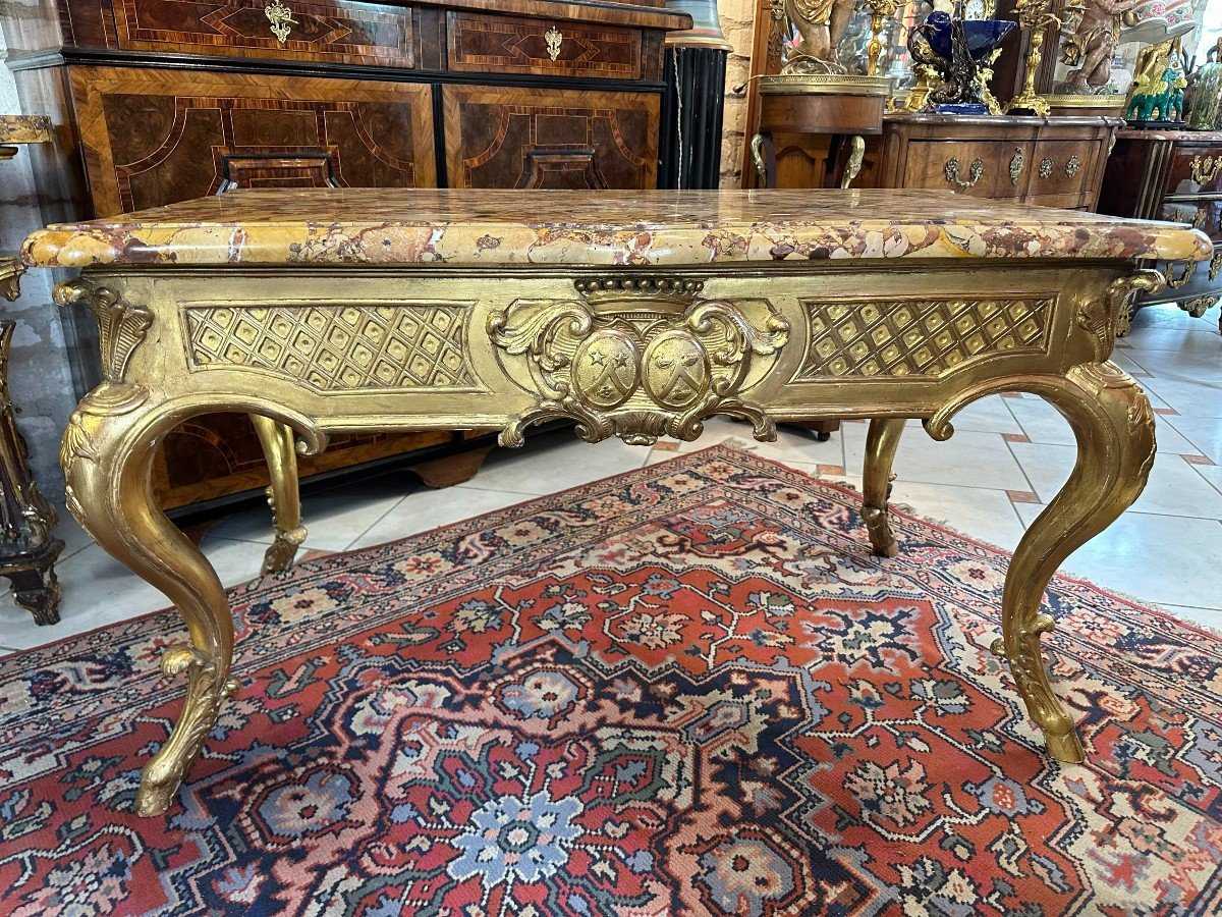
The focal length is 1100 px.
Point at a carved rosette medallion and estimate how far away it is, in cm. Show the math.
Location: (634, 359)
Edge pixels: (500, 359), (774, 356)
Apparent size = √((774 - 500)² + (359 - 356)²) = 274 px
Real size ≈ 35.0 cm
Distance from the camera = focal length · real size / apparent size = 1100 · 35.0 / 274 = 140.5 cm
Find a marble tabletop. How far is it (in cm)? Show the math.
Location: (604, 231)
Edge pixels: (39, 231), (1211, 249)
Apparent size = √((1211 - 39)² + (249 - 231)²) = 1172 px
Real size ≈ 143.0 cm
Distance from the camera = focal length · real size / apparent size = 1100 · 143.0 / 1172 = 134.2 cm
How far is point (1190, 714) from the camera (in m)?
1.83
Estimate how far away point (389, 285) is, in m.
1.35
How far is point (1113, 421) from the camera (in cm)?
148.3
